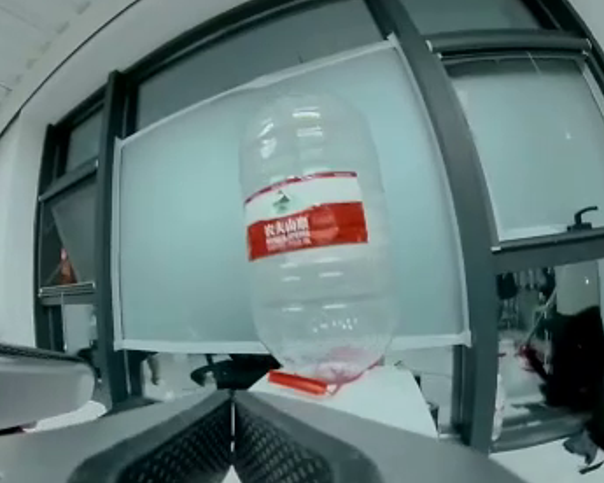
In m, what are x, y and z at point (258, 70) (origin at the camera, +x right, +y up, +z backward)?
(-0.181, 0.855, -1.203)

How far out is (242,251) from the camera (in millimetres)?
1026

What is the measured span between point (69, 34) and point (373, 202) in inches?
91.18

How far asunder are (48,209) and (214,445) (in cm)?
237.5

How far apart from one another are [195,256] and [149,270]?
279 mm

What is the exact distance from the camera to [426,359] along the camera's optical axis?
2.762ft

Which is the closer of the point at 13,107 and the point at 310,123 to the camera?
the point at 310,123

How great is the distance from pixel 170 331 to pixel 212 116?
3.398 feet

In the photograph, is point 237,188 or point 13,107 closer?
point 237,188

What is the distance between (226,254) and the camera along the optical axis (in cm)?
104.0

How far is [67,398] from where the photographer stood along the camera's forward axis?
8.6 cm

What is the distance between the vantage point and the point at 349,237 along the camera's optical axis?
33.3cm

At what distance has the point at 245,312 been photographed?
3.240 feet

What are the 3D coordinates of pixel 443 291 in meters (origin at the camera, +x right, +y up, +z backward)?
(0.459, -0.153, -0.840)

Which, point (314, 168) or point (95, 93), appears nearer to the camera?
point (314, 168)

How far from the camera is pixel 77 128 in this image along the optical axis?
1.605m

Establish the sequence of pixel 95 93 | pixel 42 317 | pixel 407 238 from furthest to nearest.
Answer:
1. pixel 95 93
2. pixel 42 317
3. pixel 407 238

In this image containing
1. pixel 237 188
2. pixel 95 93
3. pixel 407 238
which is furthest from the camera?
pixel 95 93

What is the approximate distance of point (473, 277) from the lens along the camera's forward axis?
30.32 inches

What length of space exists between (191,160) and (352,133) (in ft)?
3.249

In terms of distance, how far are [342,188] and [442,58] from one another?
0.951 meters

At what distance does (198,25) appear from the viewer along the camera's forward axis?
1288mm

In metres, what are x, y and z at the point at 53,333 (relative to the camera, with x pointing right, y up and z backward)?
(-1.719, -0.661, -1.299)
